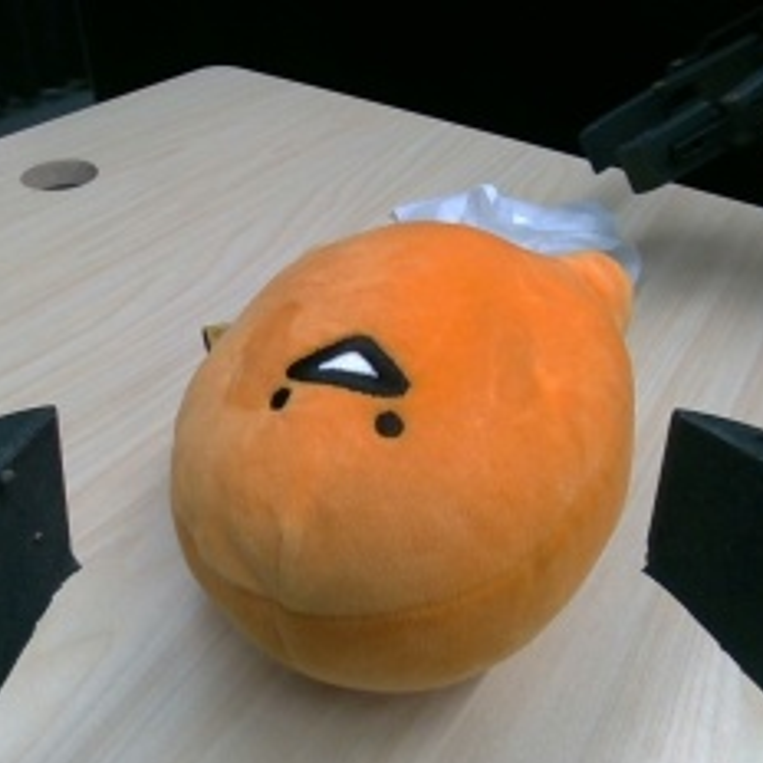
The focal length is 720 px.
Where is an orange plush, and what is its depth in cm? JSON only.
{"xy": [406, 452], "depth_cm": 14.9}
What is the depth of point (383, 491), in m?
0.147
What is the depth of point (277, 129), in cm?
53.0
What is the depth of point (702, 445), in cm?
8.9
